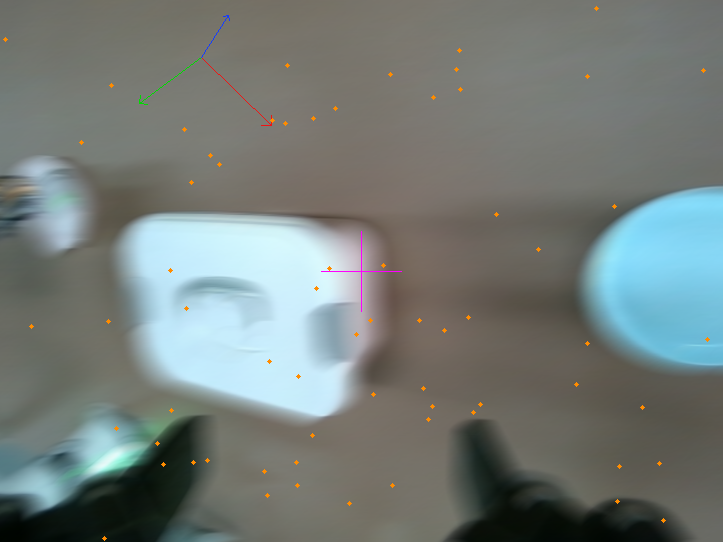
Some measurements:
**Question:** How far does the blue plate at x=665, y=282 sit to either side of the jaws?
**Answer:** 0.326m right.

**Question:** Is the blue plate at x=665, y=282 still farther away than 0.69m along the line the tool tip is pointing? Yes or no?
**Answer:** No.

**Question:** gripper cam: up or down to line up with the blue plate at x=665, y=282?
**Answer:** Up.

